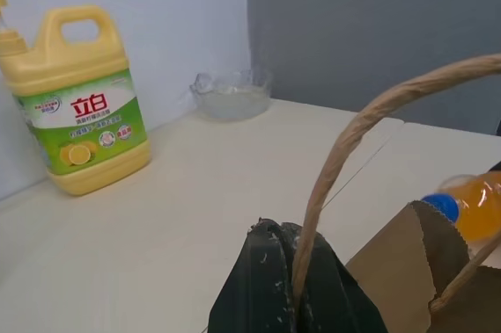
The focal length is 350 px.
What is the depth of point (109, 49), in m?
0.446
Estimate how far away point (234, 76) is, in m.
0.789
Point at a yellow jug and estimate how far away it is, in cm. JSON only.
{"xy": [71, 88], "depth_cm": 42.5}
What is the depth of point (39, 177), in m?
0.556
